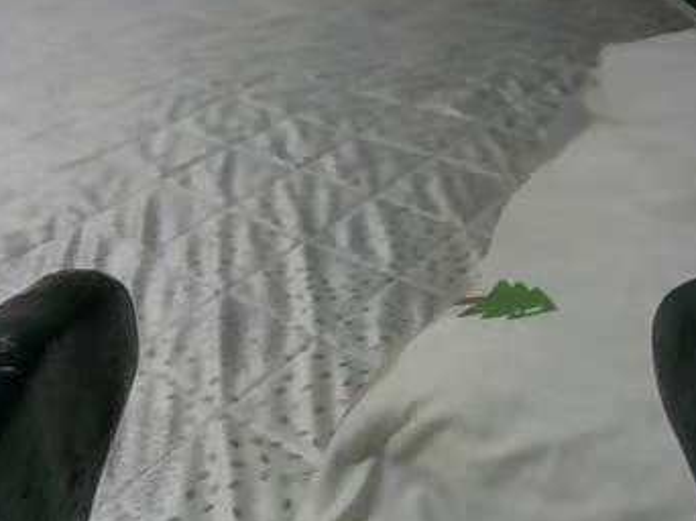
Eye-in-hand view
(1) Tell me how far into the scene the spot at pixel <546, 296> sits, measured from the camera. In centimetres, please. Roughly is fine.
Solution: 44
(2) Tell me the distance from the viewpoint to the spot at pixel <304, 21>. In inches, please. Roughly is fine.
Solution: 47
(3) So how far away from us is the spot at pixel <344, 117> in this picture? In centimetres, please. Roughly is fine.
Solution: 93
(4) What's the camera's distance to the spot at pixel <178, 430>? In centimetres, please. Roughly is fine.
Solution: 55
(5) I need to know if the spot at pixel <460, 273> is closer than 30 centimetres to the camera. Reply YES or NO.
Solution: NO
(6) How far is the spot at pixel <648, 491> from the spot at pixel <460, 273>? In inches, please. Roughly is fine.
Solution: 13
